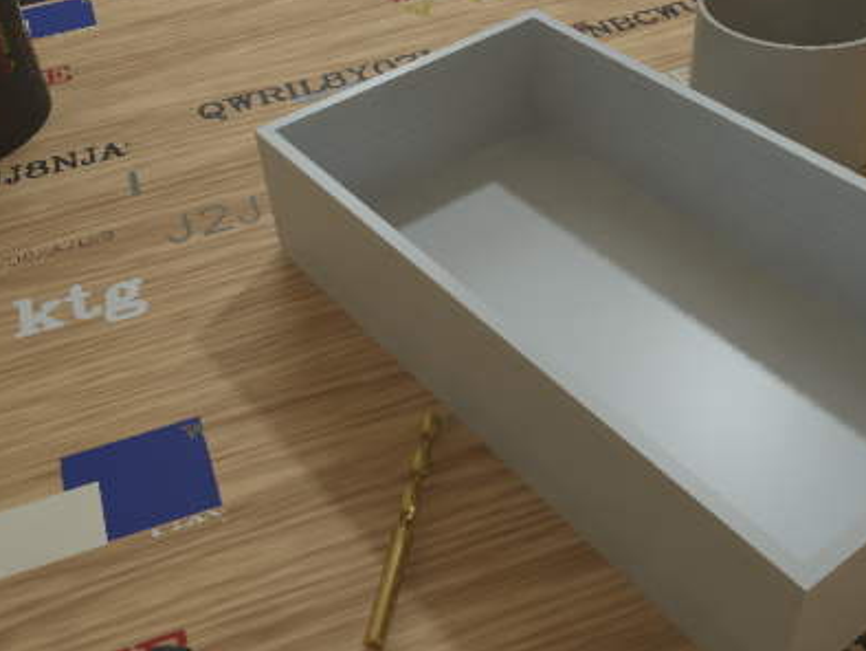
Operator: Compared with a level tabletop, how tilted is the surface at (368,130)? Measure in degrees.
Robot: Around 90°.
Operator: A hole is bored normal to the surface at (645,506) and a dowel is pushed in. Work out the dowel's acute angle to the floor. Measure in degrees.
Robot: Around 0°.
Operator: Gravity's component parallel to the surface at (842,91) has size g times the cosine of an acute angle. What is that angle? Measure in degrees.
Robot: Around 0°.
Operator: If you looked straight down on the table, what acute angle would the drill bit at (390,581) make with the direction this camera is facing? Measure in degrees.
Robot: Around 16°.
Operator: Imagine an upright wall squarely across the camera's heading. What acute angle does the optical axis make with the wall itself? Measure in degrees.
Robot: Around 47°.
